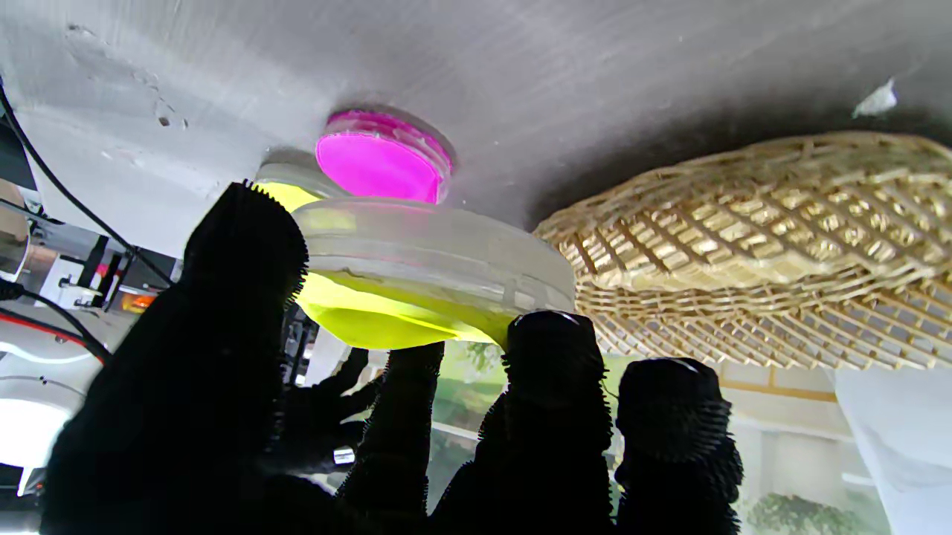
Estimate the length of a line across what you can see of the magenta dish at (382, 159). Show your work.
Real size ≈ 8.7 cm
Opposite edges: (316, 147), (451, 164)
Apparent size = √((451 - 316)² + (164 - 147)²) = 136 px
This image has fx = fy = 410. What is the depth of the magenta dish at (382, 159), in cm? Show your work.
Distance = focal length · real size / apparent size = 410 · 8.7 / 136 = 26.2 cm
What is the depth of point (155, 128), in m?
0.319
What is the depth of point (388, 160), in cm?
25.6
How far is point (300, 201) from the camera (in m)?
0.335
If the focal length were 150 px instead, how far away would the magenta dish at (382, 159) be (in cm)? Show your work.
Distance = focal length · real size / apparent size = 150 · 8.7 / 136 = 9.6 cm
